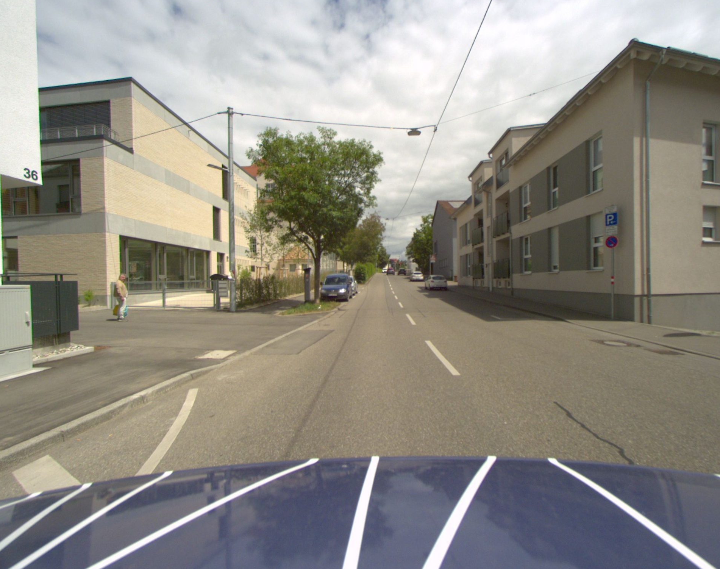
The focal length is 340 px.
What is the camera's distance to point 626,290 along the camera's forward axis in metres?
10.8

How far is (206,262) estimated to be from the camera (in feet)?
88.0

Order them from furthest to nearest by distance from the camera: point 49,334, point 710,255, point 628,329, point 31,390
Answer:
point 710,255, point 628,329, point 49,334, point 31,390

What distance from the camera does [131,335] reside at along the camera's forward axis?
10434 mm

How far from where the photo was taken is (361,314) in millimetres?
14975

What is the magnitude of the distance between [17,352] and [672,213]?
54.6 feet

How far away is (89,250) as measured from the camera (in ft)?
55.3

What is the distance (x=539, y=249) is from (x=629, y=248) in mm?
6372

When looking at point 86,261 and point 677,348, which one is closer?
point 677,348

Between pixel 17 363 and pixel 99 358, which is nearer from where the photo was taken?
pixel 17 363

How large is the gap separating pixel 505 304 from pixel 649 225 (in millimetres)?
8156

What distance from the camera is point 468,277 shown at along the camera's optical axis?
31.9 m

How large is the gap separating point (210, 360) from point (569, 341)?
856 centimetres

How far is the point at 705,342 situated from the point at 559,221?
827cm

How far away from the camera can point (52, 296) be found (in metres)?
6.80

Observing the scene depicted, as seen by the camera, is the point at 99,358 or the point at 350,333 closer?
the point at 99,358

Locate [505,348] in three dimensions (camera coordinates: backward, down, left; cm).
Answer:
(-772, 146, -334)

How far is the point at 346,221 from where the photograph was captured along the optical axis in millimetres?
16008

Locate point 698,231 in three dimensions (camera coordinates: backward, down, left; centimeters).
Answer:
(-1102, -179, -1139)

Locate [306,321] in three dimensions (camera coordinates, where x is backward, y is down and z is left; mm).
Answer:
(-12838, 1369, 1923)

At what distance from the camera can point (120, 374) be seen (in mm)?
6244

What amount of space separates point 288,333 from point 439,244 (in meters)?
52.3

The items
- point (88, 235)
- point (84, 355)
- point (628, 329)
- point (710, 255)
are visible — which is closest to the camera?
point (84, 355)
